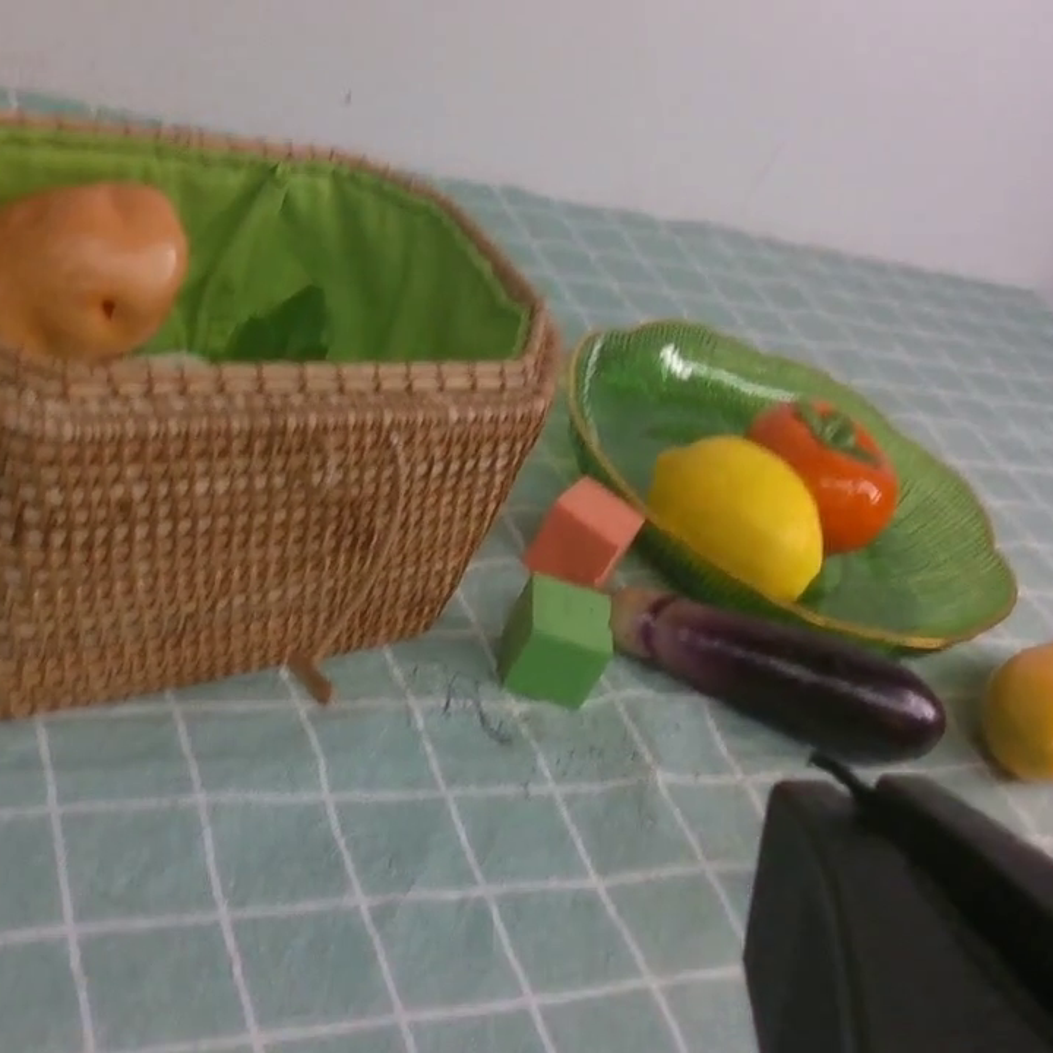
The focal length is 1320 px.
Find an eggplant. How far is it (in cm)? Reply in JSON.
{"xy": [819, 689], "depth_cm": 54.7}
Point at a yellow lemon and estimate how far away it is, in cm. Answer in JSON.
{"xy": [729, 499], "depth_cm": 59.3}
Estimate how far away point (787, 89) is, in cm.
92.5
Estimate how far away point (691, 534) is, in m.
0.60
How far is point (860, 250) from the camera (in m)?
1.06
